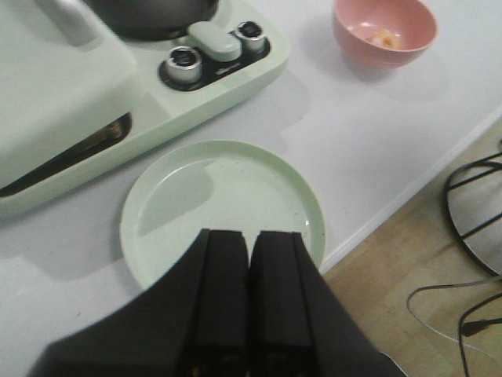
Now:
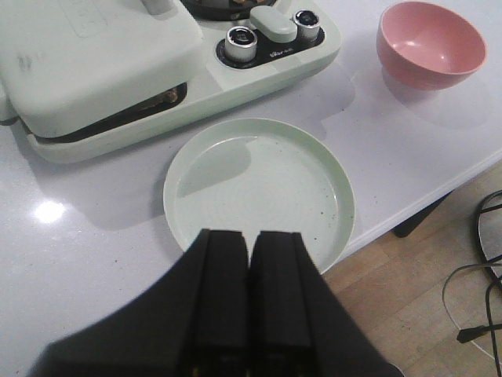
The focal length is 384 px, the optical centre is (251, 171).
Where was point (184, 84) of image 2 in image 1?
[127, 115]
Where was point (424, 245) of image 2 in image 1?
[399, 228]
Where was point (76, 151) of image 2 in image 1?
[16, 205]
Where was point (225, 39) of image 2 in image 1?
[166, 62]
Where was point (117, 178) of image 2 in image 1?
[68, 224]
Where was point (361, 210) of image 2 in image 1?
[329, 221]
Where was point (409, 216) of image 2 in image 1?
[378, 220]
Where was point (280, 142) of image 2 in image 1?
[239, 161]
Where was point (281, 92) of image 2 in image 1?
[235, 107]
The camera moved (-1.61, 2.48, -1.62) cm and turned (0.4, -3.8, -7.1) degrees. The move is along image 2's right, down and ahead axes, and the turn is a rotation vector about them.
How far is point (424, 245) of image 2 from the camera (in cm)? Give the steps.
Match in image 1: (399, 228)
Lens distortion: small
Corrected for the turn = (399, 228) rotated by (-0.4, 3.8, 7.1) degrees = (421, 252)
Parallax in y = 252 − 245 = 7 px, too small to triangulate
Estimated depth ≈ 129.1 cm
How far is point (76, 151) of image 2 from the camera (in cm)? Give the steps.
Match in image 1: (16, 205)
Lens distortion: small
Corrected for the turn = (16, 205) rotated by (-0.4, 3.8, 7.1) degrees = (47, 180)
Parallax in x = 47 − 76 = -29 px
Pixels from centre = 47 − 251 = -204 px
Depth = (focal length × move right − pixels from centre × move ahead) ÷ parallax = (384 × (-1.61) − (-204) × (-1.62)) ÷ (-29) = (-618.24 − 330.48) ÷ (-29) = -948.72 ÷ (-29) = 32.7 cm
